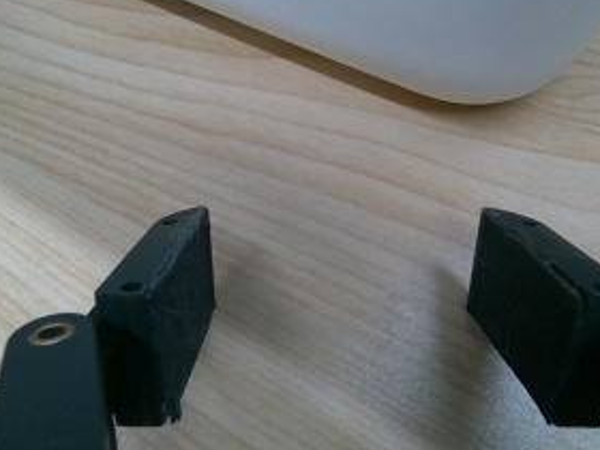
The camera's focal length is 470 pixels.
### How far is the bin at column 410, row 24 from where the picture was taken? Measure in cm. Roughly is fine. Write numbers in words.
Eleven centimetres.

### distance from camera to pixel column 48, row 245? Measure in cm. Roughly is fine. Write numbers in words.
Eleven centimetres.

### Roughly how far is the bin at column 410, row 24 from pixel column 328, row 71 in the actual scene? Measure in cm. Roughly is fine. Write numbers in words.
Four centimetres.

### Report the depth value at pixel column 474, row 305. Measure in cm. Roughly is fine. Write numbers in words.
Ten centimetres.

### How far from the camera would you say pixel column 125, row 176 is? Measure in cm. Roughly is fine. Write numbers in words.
Twelve centimetres.

